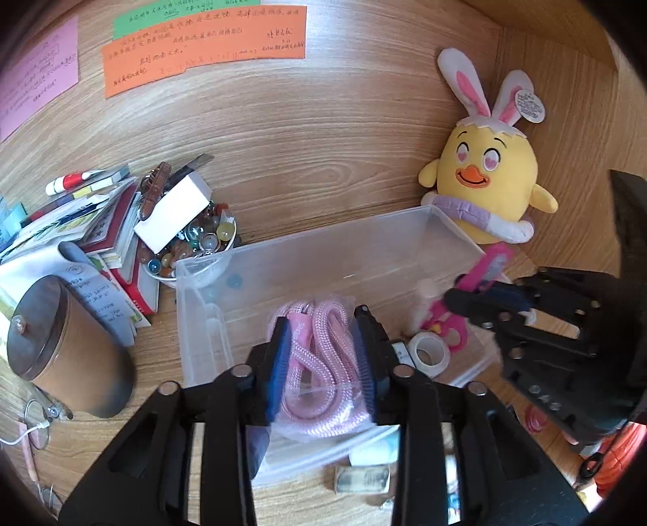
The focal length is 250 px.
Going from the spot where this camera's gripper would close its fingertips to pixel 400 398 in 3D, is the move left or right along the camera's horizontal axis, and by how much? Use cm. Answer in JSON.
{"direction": "right", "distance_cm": 2.6}

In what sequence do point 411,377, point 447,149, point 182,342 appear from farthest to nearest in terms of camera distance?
1. point 447,149
2. point 182,342
3. point 411,377

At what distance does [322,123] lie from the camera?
0.25 m

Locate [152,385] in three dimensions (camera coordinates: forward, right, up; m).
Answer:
(0.167, -0.157, -0.114)

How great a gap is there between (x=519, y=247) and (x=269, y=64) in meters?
0.44

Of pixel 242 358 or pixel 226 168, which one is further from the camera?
pixel 226 168

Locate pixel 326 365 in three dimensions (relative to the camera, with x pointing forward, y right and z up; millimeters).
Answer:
(168, 2, -75)

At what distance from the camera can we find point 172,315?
222mm

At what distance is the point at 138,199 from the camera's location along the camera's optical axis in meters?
0.19

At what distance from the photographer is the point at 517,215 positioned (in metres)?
0.24

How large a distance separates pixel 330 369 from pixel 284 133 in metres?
0.24

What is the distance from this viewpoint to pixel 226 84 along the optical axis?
18.4 centimetres

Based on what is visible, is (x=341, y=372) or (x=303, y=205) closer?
(x=341, y=372)

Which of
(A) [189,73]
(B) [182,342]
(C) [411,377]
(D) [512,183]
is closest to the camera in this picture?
(C) [411,377]

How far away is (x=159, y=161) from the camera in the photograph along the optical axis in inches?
8.12

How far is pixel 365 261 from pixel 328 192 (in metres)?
0.12

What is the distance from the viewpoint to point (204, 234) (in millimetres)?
219

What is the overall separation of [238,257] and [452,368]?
0.705 feet

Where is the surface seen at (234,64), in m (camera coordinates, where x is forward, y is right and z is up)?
(0.171, -0.085, 0.189)

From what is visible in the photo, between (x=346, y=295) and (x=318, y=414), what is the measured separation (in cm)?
13.2

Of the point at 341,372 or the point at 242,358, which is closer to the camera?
the point at 341,372

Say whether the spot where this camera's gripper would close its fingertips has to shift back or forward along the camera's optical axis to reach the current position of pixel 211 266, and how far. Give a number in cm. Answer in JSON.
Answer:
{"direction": "forward", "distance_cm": 5.4}

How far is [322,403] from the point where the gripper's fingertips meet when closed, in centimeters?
5.9

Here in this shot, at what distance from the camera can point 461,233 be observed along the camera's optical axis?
0.22 m

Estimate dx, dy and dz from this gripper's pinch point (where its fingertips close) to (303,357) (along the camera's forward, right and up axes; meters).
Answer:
(0.039, -0.014, -0.034)

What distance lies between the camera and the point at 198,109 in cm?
18.9

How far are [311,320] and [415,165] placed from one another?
29.0 cm
